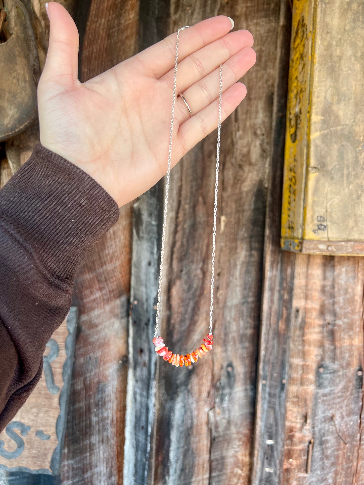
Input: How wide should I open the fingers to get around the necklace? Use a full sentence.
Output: The necklace is roughly 0.034 m across.
